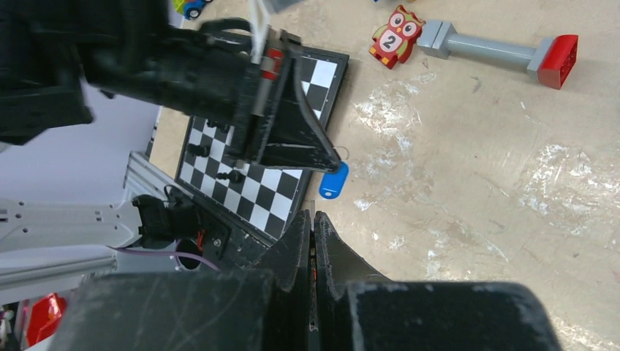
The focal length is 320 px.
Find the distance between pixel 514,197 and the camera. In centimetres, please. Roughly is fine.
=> 35 centimetres
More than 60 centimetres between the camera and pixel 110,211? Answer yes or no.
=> No
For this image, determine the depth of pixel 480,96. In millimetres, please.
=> 374 millimetres
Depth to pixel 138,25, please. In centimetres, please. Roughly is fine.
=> 18 centimetres
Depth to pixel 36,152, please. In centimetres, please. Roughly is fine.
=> 65 centimetres
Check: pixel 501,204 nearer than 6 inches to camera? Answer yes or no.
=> No
